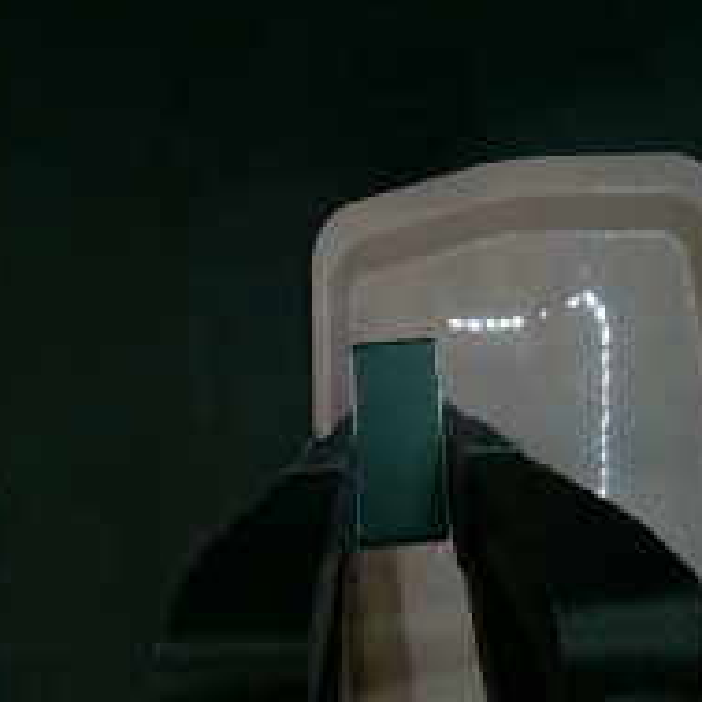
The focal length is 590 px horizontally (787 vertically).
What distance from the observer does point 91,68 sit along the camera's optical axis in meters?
0.276

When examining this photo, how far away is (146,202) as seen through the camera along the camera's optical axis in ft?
0.826

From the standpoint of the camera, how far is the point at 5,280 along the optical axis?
25.9 centimetres

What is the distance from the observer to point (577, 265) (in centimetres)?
20.5

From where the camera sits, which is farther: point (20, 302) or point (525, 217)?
point (20, 302)

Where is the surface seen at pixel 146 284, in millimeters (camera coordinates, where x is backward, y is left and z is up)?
(-243, 84, 21)

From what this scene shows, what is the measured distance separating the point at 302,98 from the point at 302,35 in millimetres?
24

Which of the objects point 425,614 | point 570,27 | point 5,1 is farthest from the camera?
point 5,1

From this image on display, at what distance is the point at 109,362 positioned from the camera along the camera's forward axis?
0.238 m

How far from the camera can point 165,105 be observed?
0.261 m

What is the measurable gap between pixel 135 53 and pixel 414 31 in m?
0.129

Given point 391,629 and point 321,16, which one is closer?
point 391,629

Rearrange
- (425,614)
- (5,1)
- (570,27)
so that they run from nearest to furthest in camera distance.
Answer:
(425,614) < (570,27) < (5,1)

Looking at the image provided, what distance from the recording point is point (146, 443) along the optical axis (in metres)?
0.227

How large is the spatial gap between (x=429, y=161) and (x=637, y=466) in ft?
0.366

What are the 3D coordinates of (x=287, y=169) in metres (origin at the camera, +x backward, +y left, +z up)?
(-0.241, 0.026, 0.056)

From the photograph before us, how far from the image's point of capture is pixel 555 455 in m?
0.191

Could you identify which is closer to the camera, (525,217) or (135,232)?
(525,217)

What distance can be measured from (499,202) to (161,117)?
0.151m

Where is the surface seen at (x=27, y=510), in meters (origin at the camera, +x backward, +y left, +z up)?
(-0.232, 0.127, -0.047)

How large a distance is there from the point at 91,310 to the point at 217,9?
0.116 m

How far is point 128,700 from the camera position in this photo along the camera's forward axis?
0.677 ft

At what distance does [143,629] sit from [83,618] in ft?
0.081
